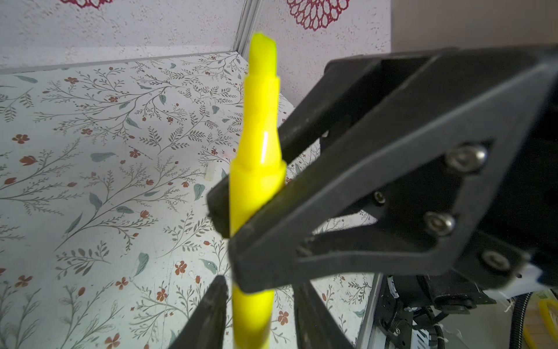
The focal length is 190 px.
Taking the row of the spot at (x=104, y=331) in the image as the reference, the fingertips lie above it.
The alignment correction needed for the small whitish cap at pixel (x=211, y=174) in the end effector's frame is 10cm to the left and 9cm down.
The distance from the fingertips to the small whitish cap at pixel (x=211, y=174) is 31cm.
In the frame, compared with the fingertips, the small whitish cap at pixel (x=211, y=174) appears higher.
